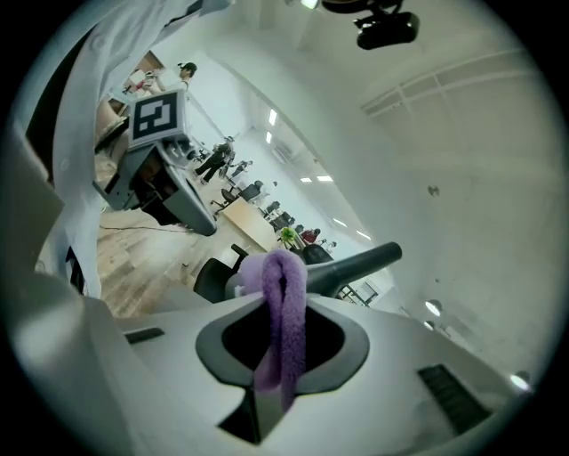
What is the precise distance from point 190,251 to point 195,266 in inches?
8.68

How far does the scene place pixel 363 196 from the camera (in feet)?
7.476

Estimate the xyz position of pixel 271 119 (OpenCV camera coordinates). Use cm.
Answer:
(-42.6, -325.8, 353.4)

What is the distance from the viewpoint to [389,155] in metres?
1.951

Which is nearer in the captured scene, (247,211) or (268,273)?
(268,273)

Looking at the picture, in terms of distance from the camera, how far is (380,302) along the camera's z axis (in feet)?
13.142

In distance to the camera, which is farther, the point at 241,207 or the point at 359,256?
the point at 241,207

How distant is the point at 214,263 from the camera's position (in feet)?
3.260

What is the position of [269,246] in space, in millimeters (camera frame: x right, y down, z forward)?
(-172, 242, 1467)

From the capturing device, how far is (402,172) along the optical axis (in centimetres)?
202.6

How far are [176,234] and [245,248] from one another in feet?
4.389

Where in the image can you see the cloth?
(282, 307)

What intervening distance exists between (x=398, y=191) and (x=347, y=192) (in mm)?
1169

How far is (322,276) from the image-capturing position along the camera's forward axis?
0.193m

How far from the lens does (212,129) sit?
146.66 inches

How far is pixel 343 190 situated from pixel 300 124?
4.310 feet

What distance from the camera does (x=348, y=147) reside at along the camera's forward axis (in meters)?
1.963

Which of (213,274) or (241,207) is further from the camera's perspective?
(241,207)
